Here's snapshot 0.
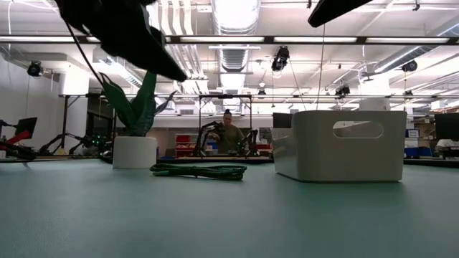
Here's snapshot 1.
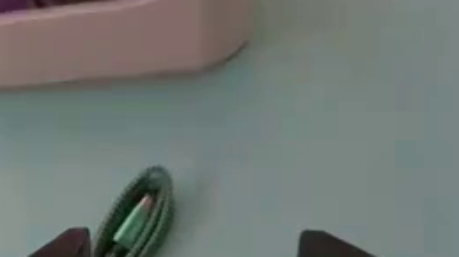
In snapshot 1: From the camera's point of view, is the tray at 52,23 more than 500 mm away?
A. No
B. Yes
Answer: A
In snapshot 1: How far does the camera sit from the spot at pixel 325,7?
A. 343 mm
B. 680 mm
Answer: A
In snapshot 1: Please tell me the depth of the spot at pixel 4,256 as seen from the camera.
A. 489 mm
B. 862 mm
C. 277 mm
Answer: C
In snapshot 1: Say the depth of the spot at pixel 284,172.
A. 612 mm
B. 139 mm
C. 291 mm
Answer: C
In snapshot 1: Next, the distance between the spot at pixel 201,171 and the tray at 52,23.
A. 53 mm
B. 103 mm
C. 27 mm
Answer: B
